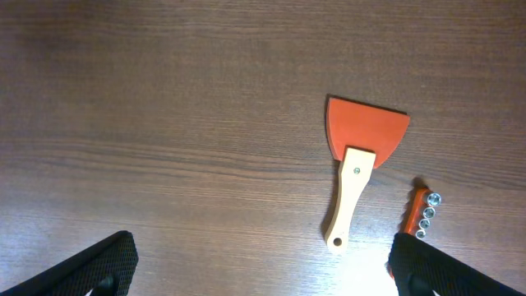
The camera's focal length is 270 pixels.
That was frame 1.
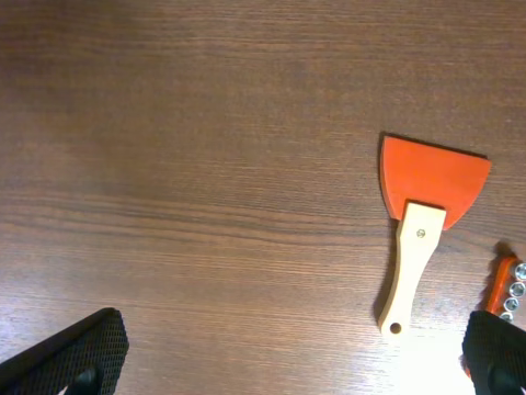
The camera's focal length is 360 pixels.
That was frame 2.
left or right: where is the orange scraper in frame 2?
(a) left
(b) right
b
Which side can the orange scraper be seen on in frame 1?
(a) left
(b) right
b
